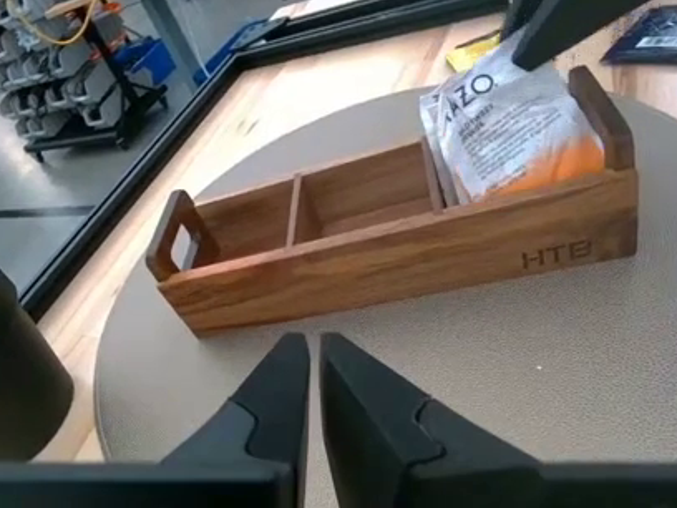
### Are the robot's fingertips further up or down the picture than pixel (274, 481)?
up

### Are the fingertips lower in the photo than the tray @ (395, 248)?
yes

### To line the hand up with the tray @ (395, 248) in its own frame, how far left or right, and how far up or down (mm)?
right 54; down 27

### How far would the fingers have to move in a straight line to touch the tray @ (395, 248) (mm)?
169

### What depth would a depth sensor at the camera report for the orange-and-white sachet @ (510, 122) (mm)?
235

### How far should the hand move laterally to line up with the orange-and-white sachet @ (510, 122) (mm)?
right 97

